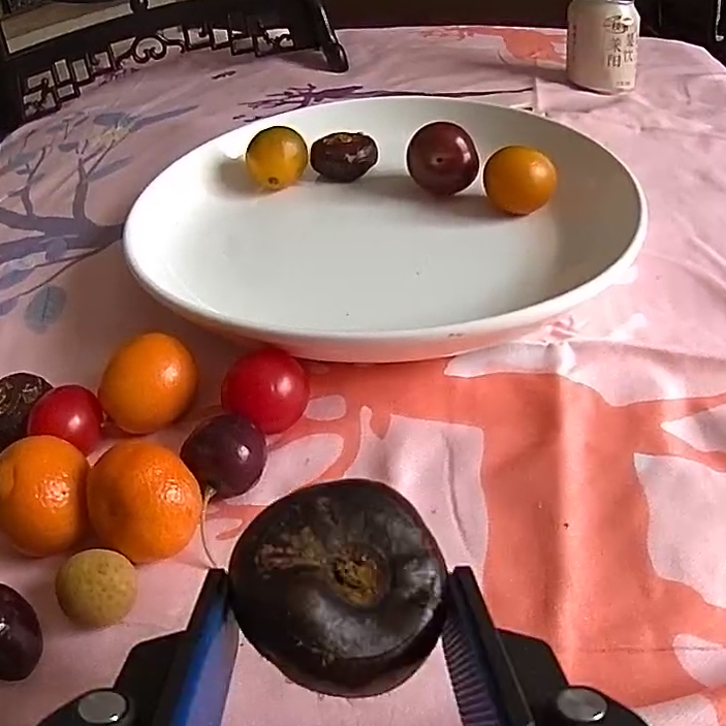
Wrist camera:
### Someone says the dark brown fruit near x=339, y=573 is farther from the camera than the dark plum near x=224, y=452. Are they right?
No.

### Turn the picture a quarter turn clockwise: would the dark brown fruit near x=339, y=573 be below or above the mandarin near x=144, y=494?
Below.

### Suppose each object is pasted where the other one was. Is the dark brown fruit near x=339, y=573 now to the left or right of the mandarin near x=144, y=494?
Left.

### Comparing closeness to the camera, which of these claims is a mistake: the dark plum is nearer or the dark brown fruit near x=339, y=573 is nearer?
The dark plum is nearer.

